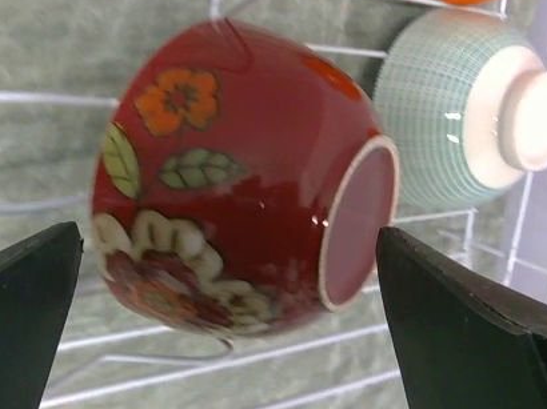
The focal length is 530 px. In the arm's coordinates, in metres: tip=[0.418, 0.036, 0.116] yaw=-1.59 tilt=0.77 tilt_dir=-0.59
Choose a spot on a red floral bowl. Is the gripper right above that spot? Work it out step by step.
Red floral bowl: at (247, 180)
Spot straight below the gripper: (225, 236)
Error right in the picture ≈ 0.005 m
Error up in the picture ≈ 0.017 m
Picture right, in the arm's axes = (cos(yaw), sin(yaw)) = (cos(-1.59), sin(-1.59)) = (-0.019, -1.000)
Picture up, in the arm's axes = (-sin(yaw), cos(yaw)) = (1.000, -0.019)
Move = error right × picture right + error up × picture up = 0.005 × (-0.019, -1.000) + 0.017 × (1.000, -0.019) = (0.017, -0.005) m
Goal = tip + move = (0.418, 0.036) + (0.017, -0.005) = (0.435, 0.031) m
Length of the move = √(0.017² + (-0.005)²) = 0.018 m
Lined up (within 0.02 m)? 0.018 < 0.02, so yes
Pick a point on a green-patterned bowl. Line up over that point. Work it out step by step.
Green-patterned bowl: at (475, 113)
Spot straight below the gripper: (225, 236)
Error right in the picture ≈ 0.151 m
Error up in the picture ≈ 0.021 m
Picture right, in the arm's axes = (cos(yaw), sin(yaw)) = (cos(-1.59), sin(-1.59)) = (-0.019, -1.000)
Picture up, in the arm's axes = (-sin(yaw), cos(yaw)) = (1.000, -0.019)
Move = error right × picture right + error up × picture up = 0.151 × (-0.019, -1.000) + 0.021 × (1.000, -0.019) = (0.018, -0.151) m
Goal = tip + move = (0.418, 0.036) + (0.018, -0.151) = (0.436, -0.115) m
Length of the move = √(0.018² + (-0.151)²) = 0.152 m
Lined up already (within 0.02 m)? 0.152 ≥ 0.02, so no
